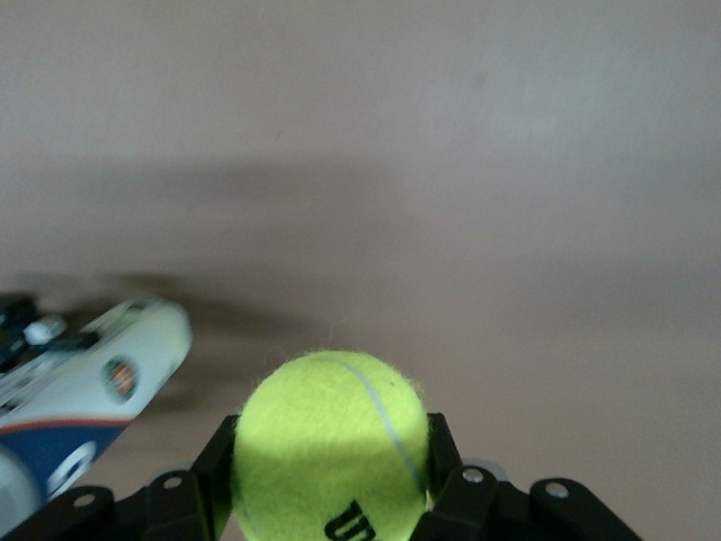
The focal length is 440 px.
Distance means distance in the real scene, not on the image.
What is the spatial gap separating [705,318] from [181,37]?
490mm

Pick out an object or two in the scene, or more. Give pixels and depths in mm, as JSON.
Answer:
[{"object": "yellow-green tennis ball", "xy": [332, 445], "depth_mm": 117}, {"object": "can", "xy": [85, 395], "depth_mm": 259}]

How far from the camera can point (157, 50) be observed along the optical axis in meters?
0.33

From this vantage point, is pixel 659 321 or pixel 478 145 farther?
pixel 659 321

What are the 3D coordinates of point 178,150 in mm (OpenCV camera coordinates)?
(-149, -98, 350)

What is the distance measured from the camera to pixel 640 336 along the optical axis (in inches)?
15.11

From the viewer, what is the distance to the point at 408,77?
0.33 meters

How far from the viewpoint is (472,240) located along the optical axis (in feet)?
1.19

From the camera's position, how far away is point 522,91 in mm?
330

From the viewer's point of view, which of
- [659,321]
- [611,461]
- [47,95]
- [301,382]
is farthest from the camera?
[611,461]

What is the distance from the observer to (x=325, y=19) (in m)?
0.32

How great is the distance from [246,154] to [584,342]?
0.33 meters

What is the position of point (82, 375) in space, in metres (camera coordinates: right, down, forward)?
(-0.173, 0.064, 0.267)

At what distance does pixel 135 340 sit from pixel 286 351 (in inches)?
5.01

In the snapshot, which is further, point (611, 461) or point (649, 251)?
point (611, 461)

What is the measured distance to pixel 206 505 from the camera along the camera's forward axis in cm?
11.5

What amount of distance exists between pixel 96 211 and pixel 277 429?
331 mm

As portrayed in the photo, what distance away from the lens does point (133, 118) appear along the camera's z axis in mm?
344
